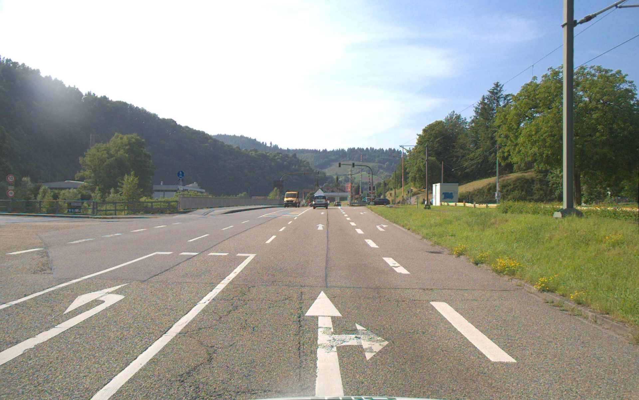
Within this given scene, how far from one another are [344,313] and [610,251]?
6072 mm

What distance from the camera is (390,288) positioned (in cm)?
889

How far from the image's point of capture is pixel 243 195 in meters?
72.2

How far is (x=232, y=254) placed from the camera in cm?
1311

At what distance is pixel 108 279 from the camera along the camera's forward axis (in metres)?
8.86

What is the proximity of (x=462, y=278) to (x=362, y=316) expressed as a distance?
3967 mm

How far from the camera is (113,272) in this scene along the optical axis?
9555mm

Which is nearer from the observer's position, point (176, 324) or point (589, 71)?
point (176, 324)

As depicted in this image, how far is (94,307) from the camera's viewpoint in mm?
6693

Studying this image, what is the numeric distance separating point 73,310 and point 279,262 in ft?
18.6

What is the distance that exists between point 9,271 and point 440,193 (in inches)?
2569

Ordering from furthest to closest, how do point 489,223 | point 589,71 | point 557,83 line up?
point 589,71 > point 557,83 > point 489,223

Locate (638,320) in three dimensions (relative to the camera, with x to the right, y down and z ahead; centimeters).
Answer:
(374, 141, 642)

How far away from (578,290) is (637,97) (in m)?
45.7

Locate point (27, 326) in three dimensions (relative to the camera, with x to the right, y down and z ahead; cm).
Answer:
(-314, 130, 567)

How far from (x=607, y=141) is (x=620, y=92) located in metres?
4.09

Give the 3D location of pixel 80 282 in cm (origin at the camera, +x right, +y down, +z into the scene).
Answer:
(-388, 129, 852)

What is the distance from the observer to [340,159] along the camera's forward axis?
260 ft

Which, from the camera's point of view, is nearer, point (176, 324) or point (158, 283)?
point (176, 324)

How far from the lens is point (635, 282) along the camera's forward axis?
7.86 m

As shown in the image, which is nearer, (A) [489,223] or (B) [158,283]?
(B) [158,283]

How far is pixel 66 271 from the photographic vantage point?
9494 millimetres

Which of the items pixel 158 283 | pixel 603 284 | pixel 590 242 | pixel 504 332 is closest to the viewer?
pixel 504 332
